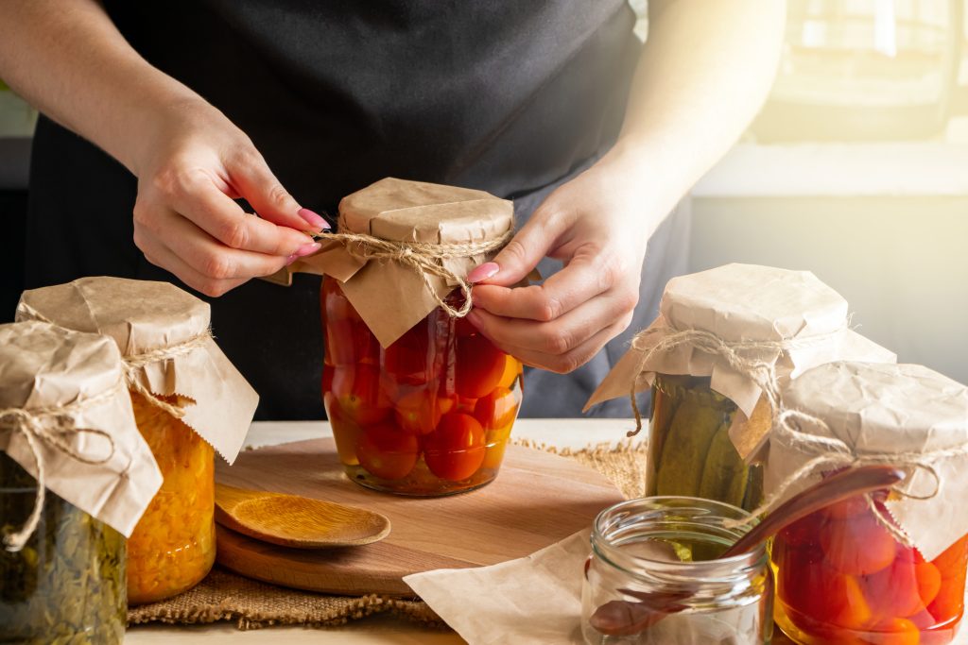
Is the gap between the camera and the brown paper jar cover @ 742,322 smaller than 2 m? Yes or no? Yes
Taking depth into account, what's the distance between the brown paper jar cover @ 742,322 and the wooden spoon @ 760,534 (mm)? ~107 mm
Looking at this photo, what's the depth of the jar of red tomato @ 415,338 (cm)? ~83.9 cm
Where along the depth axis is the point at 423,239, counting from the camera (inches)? ~31.8 in
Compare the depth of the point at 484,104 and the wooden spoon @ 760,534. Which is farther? The point at 484,104
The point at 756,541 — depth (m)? ~0.710 m
